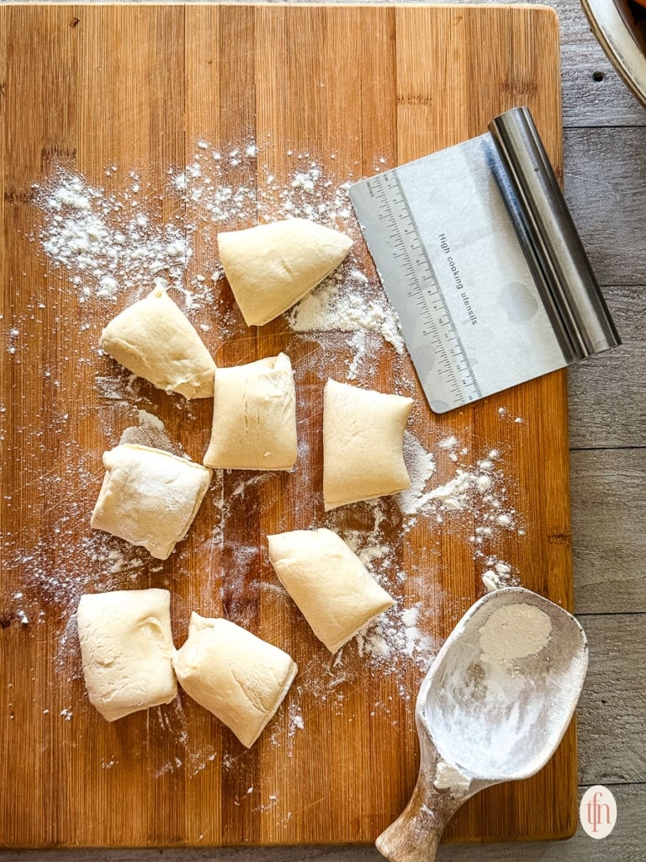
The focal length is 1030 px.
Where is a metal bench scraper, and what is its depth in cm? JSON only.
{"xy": [484, 263], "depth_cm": 63.5}
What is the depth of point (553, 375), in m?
0.635
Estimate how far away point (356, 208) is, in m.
0.637
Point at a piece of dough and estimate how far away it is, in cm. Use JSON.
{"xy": [278, 264], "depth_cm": 61.6}
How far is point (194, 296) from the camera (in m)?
0.636
